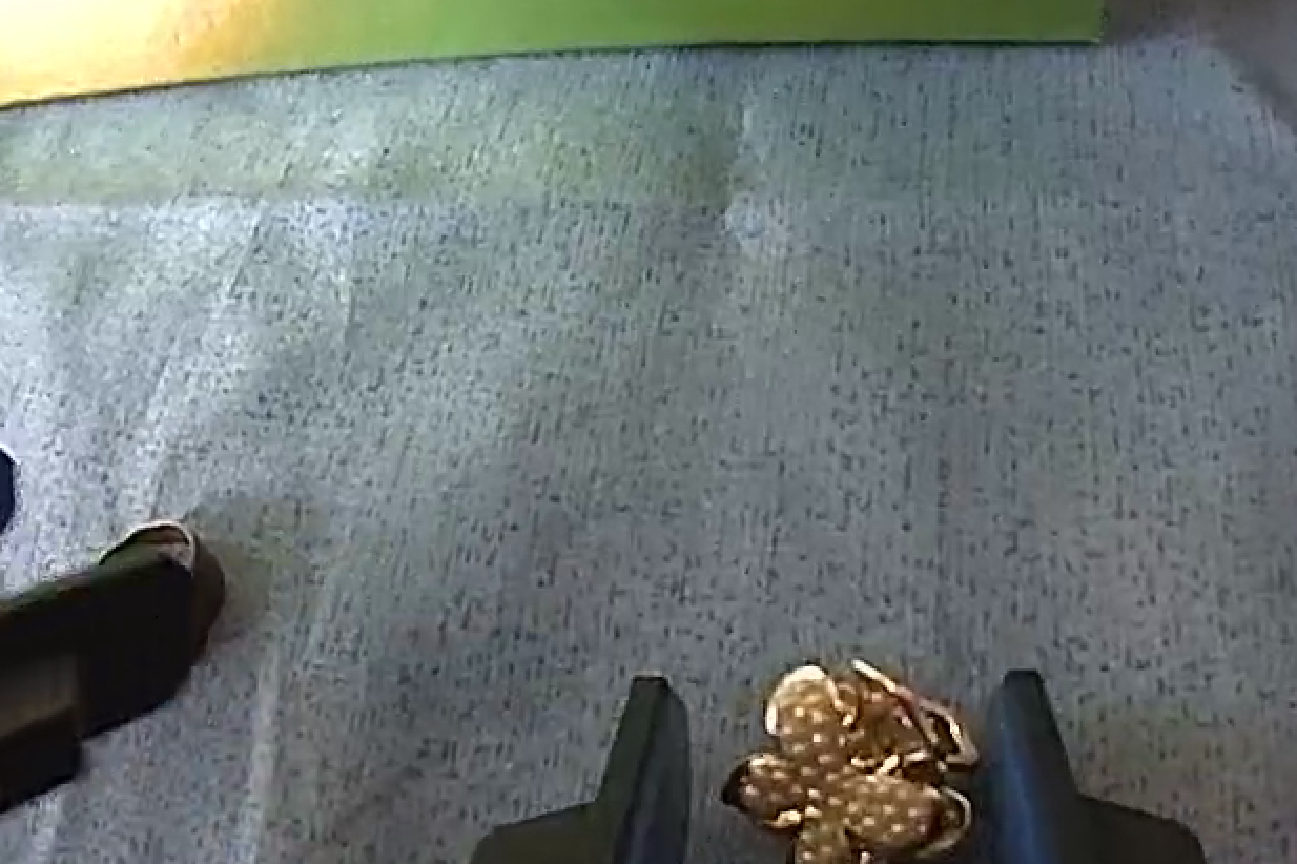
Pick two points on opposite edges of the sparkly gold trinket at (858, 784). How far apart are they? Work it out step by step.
Actual size ≈ 2.1 cm
Endpoints: (768, 739), (963, 837)
Size in the image = √((963 - 768)² + (837 - 739)²) = 218 px
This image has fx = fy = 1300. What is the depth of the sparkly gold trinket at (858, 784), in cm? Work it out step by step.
Distance from the camera = focal length · actual size / size in the image = 1300 · 2.1 / 218 = 12.5 cm
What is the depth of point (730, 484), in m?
0.150
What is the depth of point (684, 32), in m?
0.190
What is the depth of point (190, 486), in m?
0.156
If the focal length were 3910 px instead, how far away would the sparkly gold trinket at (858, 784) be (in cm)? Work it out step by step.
Distance from the camera = focal length · actual size / size in the image = 3910 · 2.1 / 218 = 37.7 cm
